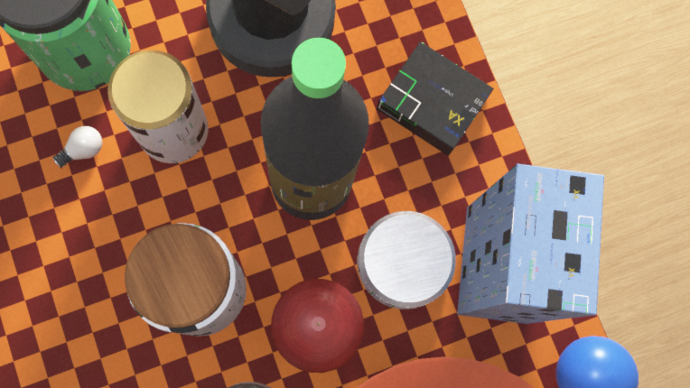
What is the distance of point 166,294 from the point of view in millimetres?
556

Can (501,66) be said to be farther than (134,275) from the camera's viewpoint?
Yes

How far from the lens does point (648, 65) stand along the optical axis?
1.630 metres

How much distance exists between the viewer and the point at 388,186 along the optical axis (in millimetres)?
731

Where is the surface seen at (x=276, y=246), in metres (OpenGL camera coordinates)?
(-0.062, -0.048, -0.714)

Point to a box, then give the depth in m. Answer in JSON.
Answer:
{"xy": [433, 98], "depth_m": 0.721}

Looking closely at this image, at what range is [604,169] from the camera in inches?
62.20

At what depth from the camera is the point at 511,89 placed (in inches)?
63.09

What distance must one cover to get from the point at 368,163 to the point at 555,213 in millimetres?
222

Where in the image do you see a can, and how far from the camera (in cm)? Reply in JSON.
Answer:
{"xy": [406, 260], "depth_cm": 68.3}

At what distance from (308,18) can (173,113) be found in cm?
18.2

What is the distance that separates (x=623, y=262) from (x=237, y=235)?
1054 millimetres

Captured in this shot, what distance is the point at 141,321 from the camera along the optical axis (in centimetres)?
69.4

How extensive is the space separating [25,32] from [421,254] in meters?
0.373

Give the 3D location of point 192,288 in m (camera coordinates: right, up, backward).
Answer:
(-0.109, -0.068, -0.558)

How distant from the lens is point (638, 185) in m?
1.577

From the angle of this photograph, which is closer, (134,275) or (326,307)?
(134,275)

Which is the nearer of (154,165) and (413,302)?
(413,302)

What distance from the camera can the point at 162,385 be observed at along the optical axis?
0.684m
